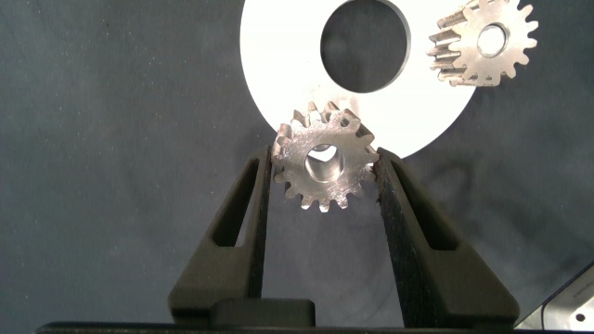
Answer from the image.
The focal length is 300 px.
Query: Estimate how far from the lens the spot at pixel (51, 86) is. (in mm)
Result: 173 millimetres
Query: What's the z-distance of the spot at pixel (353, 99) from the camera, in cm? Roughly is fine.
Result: 17 centimetres
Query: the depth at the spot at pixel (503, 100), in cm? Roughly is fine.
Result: 18 centimetres
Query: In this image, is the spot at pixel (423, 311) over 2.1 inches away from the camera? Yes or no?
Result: Yes
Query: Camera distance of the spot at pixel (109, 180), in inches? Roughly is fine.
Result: 8 inches
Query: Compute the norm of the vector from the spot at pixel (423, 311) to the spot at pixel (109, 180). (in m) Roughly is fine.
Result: 0.19 metres
